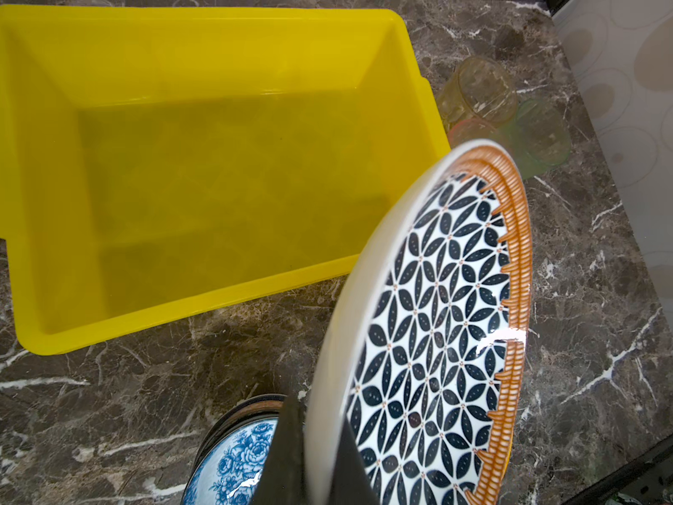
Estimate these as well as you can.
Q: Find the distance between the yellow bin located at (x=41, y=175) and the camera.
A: The camera is 194 mm from the yellow bin located at (x=41, y=175).
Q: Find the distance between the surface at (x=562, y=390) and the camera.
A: The camera is 418 mm from the surface at (x=562, y=390).
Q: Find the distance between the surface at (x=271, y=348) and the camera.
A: The camera is 300 mm from the surface at (x=271, y=348).
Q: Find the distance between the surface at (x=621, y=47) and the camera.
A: The camera is 557 mm from the surface at (x=621, y=47).
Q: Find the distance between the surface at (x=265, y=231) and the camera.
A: The camera is 311 mm from the surface at (x=265, y=231).
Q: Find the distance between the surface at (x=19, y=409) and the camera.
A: The camera is 221 mm from the surface at (x=19, y=409).
